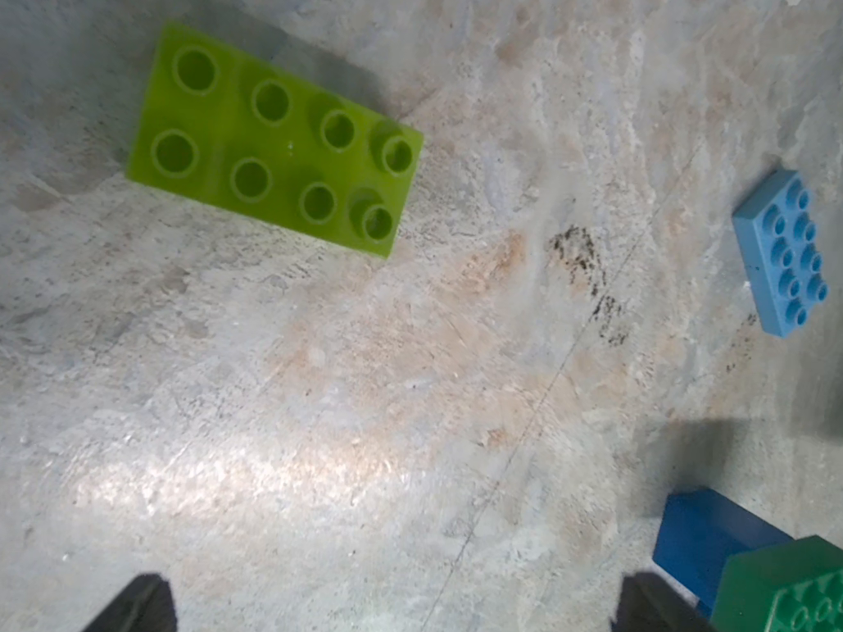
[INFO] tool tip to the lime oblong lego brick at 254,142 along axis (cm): 6
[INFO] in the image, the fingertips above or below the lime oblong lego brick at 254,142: below
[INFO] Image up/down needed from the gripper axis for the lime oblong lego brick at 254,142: up
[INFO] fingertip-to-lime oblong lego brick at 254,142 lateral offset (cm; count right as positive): -3
